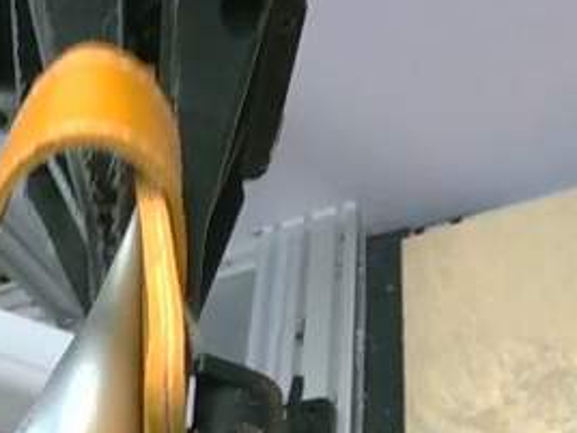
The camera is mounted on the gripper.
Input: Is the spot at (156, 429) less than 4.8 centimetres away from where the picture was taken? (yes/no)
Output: No.
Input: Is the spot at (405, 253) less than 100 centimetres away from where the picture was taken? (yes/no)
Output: Yes.
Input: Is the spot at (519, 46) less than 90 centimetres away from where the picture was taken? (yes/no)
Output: Yes.
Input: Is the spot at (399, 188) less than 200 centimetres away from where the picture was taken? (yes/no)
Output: Yes.
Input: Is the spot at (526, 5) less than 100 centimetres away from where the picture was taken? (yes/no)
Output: Yes.
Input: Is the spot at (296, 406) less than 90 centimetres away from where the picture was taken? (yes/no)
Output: Yes.
